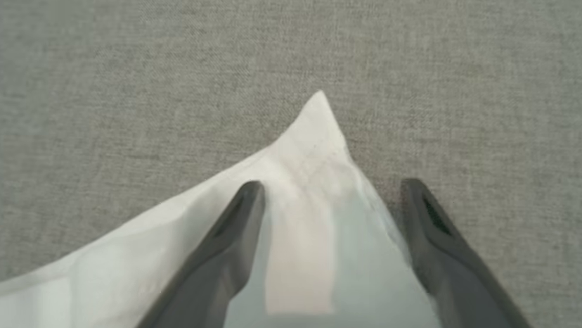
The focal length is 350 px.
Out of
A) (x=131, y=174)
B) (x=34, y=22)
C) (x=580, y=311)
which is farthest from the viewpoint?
(x=34, y=22)

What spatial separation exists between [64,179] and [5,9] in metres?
0.099

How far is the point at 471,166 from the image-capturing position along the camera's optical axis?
114mm

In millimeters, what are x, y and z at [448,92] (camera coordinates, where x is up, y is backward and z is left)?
(27, -125, -59)

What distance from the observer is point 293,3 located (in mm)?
148

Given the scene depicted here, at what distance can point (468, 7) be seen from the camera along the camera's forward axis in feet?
0.454

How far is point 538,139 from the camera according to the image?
0.115 m

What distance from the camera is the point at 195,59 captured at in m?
0.142

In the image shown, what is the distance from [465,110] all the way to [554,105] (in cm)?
3.3

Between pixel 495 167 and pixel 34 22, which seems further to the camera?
pixel 34 22

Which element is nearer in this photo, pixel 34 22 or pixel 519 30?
pixel 519 30

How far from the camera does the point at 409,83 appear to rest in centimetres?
12.8

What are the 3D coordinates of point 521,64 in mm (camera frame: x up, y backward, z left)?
(38, -126, -89)

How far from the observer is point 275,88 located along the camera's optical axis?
0.133 meters

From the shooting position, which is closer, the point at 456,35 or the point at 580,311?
the point at 580,311

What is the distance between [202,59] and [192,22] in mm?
20

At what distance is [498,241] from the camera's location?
106mm

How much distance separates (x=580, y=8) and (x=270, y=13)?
0.430ft

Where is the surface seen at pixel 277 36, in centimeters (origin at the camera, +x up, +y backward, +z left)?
(5.2, -14.2, 0.5)

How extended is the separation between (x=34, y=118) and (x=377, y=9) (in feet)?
0.473

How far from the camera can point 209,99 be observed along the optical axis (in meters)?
0.135

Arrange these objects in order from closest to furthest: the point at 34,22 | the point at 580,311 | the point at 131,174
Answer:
the point at 580,311 < the point at 131,174 < the point at 34,22
